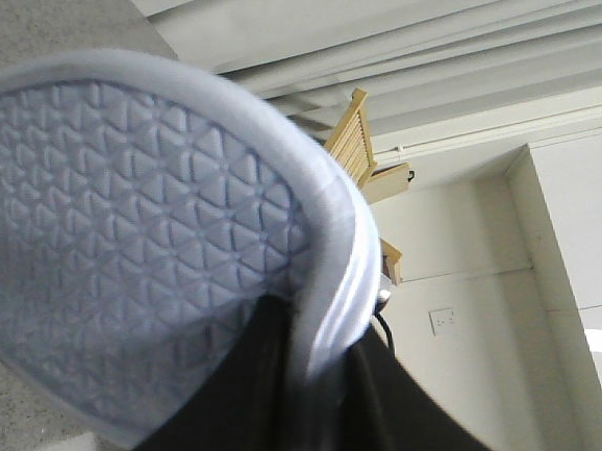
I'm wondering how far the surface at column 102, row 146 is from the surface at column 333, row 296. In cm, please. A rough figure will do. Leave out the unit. 6
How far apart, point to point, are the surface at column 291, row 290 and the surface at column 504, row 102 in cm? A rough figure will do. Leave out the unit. 117
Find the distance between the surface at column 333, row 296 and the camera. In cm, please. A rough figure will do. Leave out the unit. 9
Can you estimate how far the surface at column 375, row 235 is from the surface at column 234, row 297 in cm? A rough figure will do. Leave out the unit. 3
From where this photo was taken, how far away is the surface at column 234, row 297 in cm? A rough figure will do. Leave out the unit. 11
